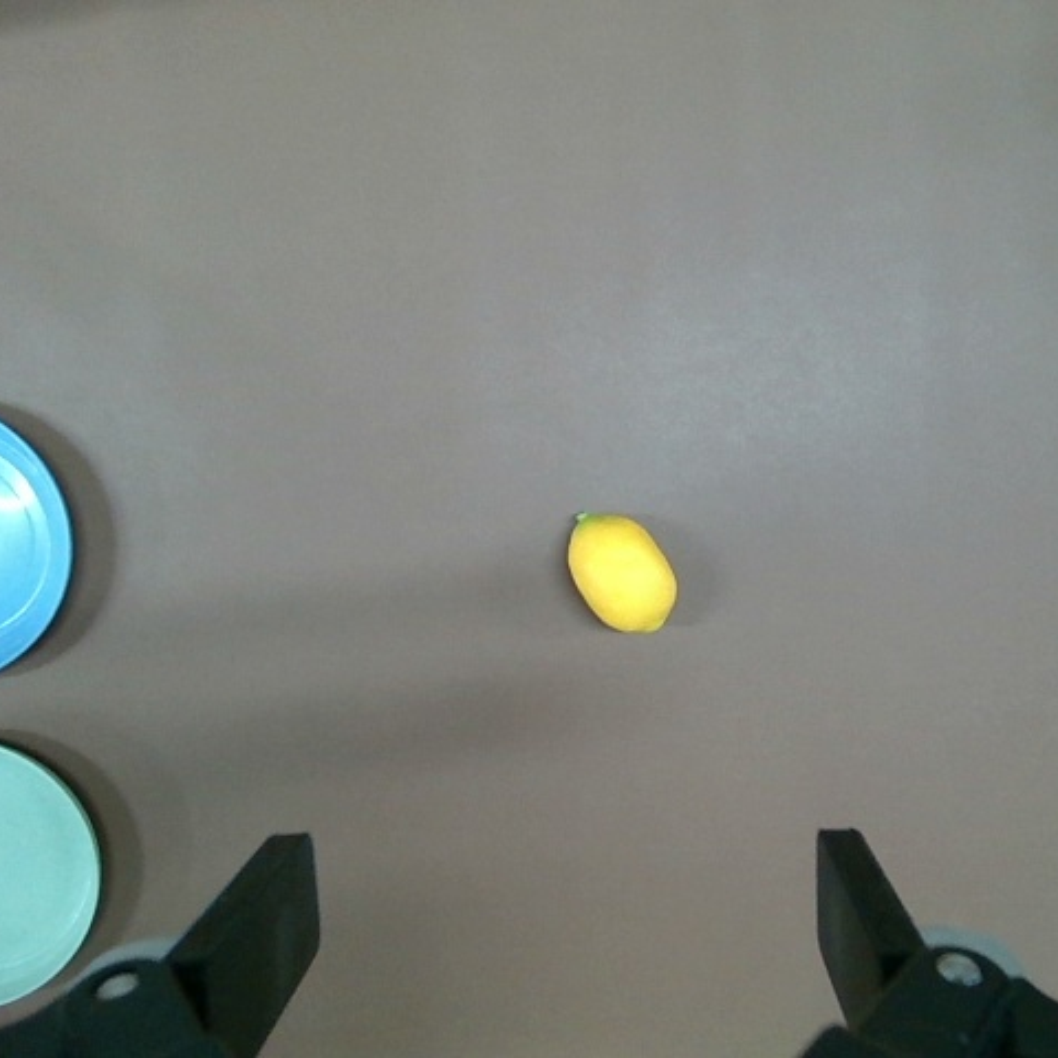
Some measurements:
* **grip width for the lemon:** 69 mm
